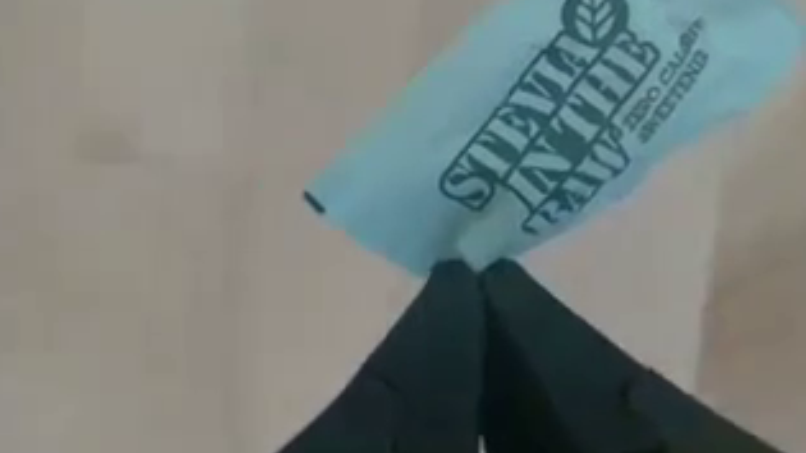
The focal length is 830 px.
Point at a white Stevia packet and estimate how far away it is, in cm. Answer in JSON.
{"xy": [646, 39], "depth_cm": 11.0}
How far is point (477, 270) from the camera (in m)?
0.10
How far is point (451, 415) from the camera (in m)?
0.06
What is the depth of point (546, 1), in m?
0.11
